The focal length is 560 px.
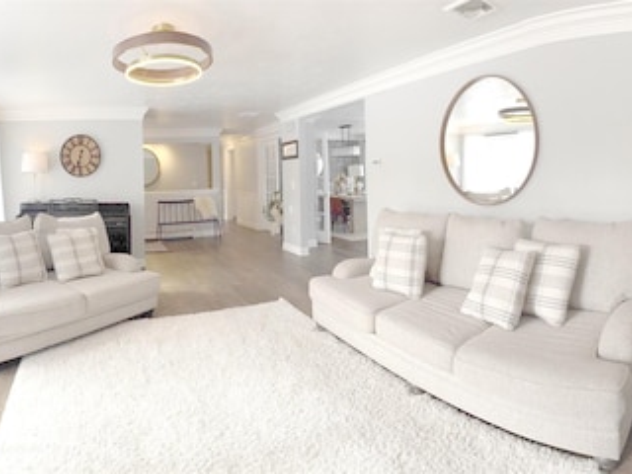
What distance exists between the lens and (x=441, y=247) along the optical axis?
3.89 metres

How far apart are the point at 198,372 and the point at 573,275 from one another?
211 cm

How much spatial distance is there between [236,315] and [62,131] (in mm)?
3761

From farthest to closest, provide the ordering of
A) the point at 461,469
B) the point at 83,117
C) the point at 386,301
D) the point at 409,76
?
the point at 83,117
the point at 409,76
the point at 386,301
the point at 461,469

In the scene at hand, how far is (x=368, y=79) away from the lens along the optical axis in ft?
17.8

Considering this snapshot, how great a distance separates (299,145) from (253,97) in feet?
4.94

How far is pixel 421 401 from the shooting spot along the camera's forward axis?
2.85 m

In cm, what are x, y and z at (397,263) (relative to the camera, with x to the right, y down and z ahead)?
(51, 17, 365)

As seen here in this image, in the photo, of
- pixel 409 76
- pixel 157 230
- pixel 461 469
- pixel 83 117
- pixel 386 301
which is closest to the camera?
pixel 461 469

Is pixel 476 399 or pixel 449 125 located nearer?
pixel 476 399

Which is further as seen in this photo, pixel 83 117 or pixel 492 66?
pixel 83 117

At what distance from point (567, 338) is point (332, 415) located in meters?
1.14

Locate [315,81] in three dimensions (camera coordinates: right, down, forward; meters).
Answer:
(-0.03, -1.55, 5.60)

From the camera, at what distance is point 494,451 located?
2.39 meters

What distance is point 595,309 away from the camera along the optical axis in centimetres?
314

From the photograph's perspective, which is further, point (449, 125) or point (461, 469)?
point (449, 125)

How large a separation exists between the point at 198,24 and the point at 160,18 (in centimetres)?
25

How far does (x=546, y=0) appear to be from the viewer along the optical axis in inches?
132

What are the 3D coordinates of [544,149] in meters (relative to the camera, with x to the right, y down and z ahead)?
(1.56, -0.61, 4.05)

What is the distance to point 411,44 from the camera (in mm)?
4157

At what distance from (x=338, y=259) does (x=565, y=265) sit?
4.47 meters

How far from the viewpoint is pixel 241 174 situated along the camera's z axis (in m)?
12.1

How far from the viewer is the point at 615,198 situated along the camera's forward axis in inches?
149
